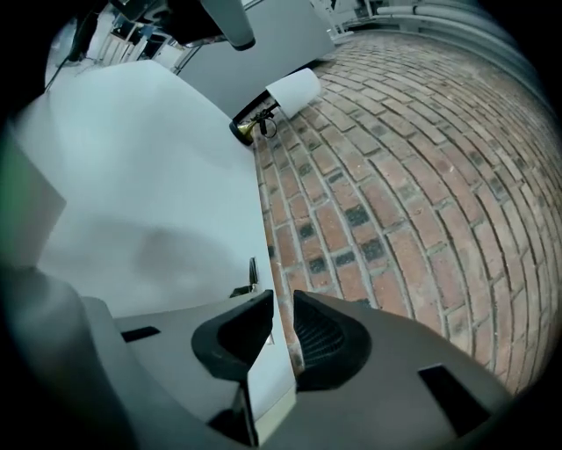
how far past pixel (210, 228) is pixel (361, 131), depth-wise It's 6.1cm farther away.
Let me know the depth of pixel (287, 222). Maybe 34.6cm.
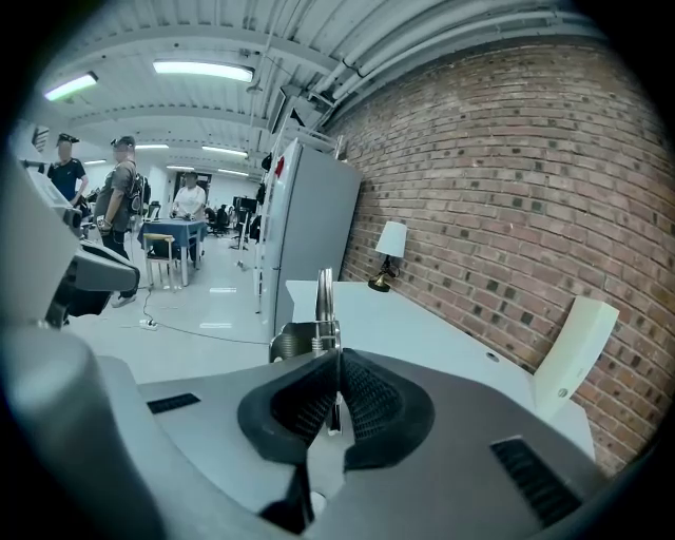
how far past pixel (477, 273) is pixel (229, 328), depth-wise It's 67.4cm farther away.
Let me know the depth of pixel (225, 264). Maybe 249.3cm.
